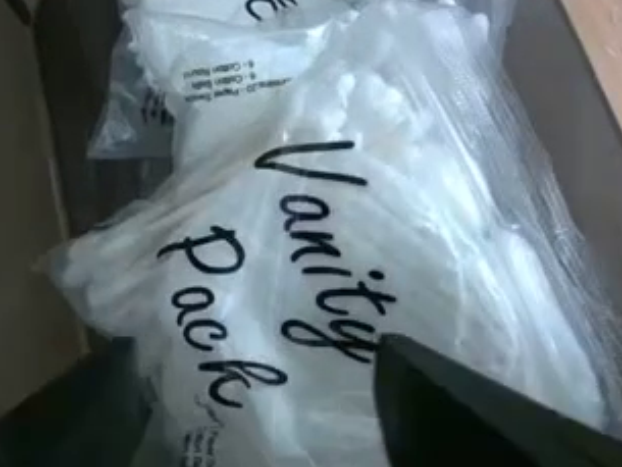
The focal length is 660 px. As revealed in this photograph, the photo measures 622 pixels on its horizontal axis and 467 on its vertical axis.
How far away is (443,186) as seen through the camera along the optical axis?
144 millimetres

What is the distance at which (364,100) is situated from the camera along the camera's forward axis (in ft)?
0.478

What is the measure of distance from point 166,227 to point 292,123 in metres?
0.035

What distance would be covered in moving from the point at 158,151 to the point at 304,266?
5.3 centimetres

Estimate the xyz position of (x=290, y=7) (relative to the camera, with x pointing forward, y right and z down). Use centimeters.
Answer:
(16.1, -0.5, -5.3)

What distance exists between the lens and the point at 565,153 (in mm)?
203

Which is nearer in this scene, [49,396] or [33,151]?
[49,396]

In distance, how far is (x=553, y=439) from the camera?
0.245 feet

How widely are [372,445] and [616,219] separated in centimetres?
10.4

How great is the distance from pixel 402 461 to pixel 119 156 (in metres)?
0.105

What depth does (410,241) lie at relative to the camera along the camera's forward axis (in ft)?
0.452

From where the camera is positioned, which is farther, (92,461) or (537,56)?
(537,56)

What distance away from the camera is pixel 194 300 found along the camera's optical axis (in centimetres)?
13.5

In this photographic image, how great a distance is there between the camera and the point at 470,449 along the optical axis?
81 mm

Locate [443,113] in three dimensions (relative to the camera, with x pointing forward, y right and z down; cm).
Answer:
(15.2, 2.8, -2.6)

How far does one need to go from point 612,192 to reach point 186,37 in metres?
0.125

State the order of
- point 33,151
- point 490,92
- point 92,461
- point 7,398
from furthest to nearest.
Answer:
point 33,151 → point 490,92 → point 7,398 → point 92,461

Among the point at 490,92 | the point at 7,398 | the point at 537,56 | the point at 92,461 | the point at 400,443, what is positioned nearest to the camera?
the point at 92,461

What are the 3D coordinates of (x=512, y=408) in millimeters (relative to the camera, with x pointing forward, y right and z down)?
(83, 24, 21)

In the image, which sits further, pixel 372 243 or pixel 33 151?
pixel 33 151

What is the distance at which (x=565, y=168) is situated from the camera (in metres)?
0.201

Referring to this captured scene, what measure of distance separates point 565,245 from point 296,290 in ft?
0.292

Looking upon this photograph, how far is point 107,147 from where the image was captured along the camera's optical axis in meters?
0.164
